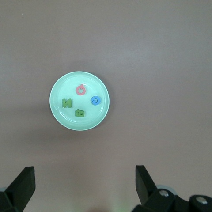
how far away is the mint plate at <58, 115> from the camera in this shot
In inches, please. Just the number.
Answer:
22.6
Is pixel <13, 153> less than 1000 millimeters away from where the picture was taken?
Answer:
Yep.
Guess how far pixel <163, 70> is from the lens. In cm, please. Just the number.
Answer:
58.2
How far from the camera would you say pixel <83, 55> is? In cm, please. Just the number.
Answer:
56.4
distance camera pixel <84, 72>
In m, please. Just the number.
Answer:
0.550
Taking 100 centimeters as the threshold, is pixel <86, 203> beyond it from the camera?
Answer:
Nope.
